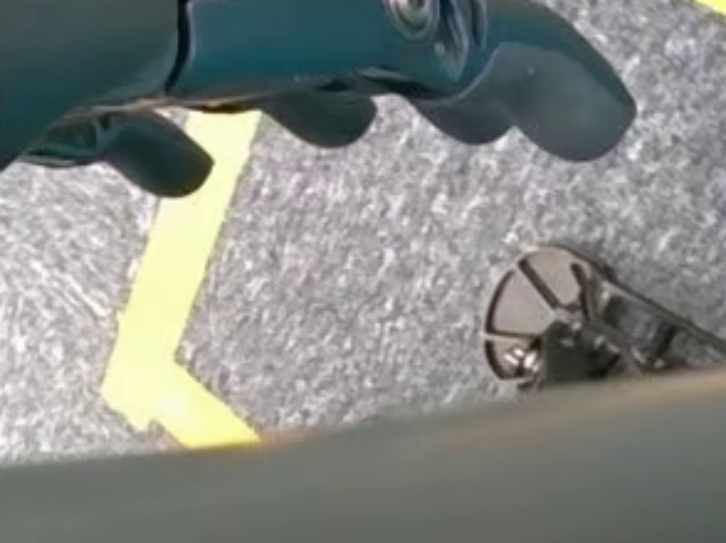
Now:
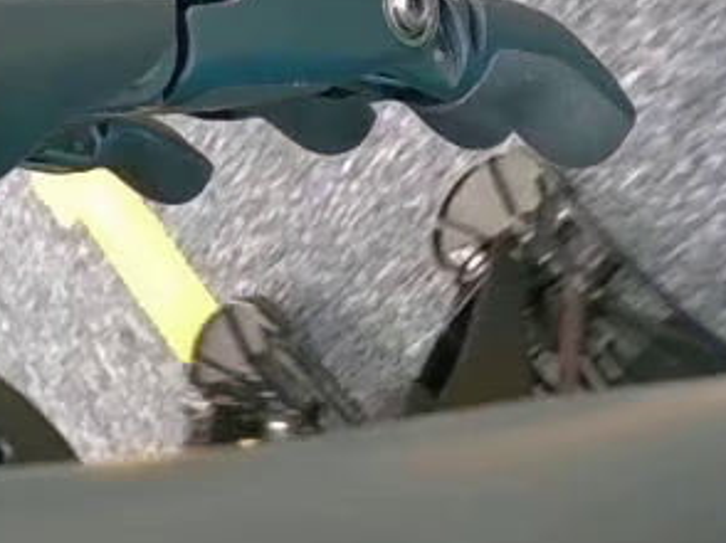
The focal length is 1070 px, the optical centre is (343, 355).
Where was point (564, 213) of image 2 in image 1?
[607, 294]
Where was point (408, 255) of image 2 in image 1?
[464, 374]
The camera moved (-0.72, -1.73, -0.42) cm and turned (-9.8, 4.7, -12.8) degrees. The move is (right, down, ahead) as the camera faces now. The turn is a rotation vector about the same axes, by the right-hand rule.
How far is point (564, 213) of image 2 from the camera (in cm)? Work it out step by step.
In image 1: (607, 294)
Lens distortion: small
With the camera's turn undone = (607, 294) rotated by (9.8, -4.7, 12.8) degrees = (548, 162)
Disparity in y = 162 - 213 = -51 px
Pixels from centre = 162 - 355 = -193 px
Depth = (focal length × move down - pixels from centre × move ahead) / disparity = (1070 × (-1.73) - (-193) × (-0.42)) / (-51) = (-1851.1 - 81.06) / (-51) = -1932.16 / (-51) = 37.9 cm
